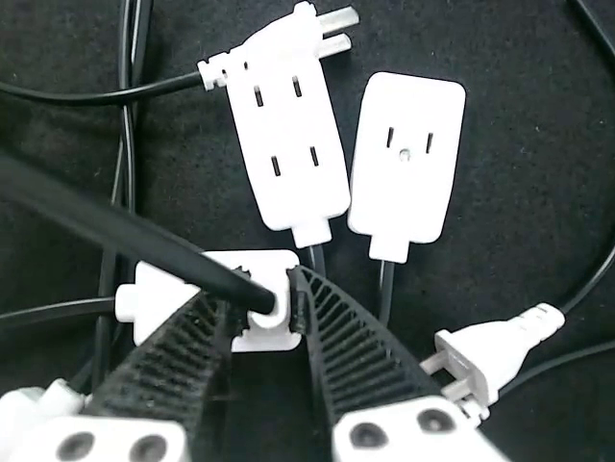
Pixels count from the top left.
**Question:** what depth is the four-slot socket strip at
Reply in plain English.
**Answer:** It's about 12.9cm away.

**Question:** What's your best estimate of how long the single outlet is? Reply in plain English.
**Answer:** 5.6cm or so.

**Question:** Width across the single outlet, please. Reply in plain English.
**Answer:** My estimate is 2.9cm.

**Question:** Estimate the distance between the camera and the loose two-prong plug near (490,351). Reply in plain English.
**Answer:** About 12.9cm from the camera.

